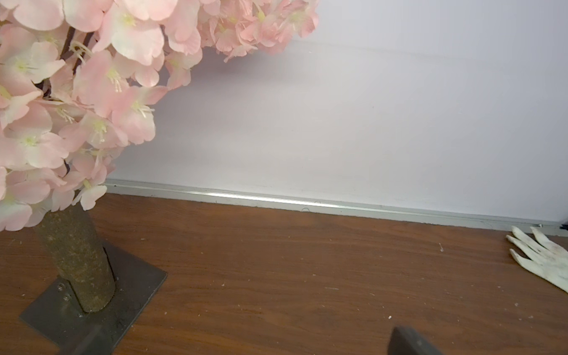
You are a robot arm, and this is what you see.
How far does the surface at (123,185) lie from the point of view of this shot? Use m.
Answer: 0.518 m
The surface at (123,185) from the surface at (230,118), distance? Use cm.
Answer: 25.3 cm
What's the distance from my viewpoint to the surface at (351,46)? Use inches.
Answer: 16.1 in
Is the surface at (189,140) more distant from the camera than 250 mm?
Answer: Yes
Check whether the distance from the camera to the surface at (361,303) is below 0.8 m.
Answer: Yes
